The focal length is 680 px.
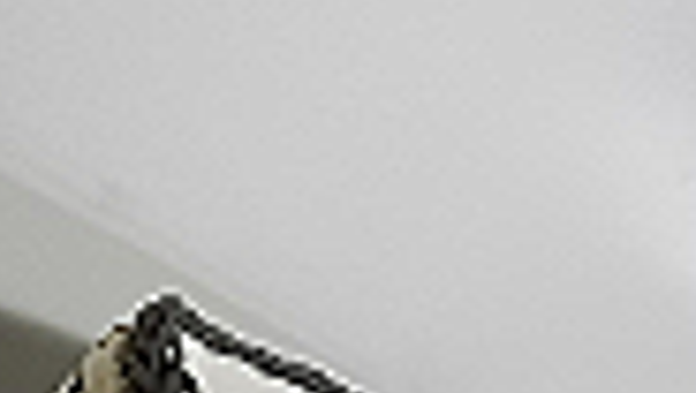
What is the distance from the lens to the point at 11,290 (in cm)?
33.5

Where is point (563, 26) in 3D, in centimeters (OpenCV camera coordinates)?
(12.4, -9.8, 42.7)

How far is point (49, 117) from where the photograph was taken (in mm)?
297

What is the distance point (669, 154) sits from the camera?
0.555 metres

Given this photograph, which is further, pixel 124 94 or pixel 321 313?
pixel 321 313

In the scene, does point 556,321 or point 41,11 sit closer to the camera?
point 41,11

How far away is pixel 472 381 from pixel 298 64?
1.217 feet

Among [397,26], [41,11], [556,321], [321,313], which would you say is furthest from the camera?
[556,321]

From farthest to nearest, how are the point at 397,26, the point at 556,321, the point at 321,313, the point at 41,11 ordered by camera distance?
the point at 556,321 > the point at 321,313 > the point at 397,26 > the point at 41,11

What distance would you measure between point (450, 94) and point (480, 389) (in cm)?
31.7

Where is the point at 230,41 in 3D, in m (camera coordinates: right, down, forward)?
(-0.056, -0.073, 0.323)

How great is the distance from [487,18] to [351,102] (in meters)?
0.088

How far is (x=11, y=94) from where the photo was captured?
28.2cm

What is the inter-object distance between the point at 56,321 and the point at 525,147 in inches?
12.43

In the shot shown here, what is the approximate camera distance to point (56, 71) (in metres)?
0.287

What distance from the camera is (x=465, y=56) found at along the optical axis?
40.2 cm

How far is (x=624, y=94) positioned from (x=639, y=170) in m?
0.082

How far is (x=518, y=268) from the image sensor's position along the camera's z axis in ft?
1.780

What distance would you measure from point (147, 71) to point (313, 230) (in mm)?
150

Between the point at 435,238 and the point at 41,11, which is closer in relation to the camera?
the point at 41,11

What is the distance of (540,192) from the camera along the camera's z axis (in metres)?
0.505

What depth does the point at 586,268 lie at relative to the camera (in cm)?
59.0

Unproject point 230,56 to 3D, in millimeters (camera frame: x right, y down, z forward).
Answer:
(-57, -67, 327)
